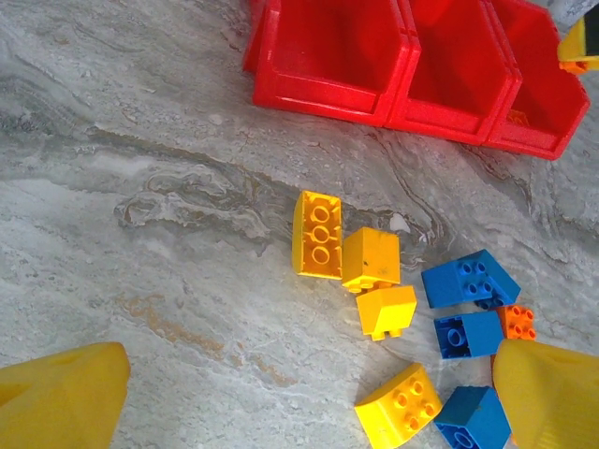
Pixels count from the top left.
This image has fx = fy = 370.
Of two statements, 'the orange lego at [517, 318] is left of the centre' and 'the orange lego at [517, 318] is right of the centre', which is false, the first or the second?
the first
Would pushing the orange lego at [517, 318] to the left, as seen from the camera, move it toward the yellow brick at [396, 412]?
yes
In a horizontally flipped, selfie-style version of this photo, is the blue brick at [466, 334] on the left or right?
left
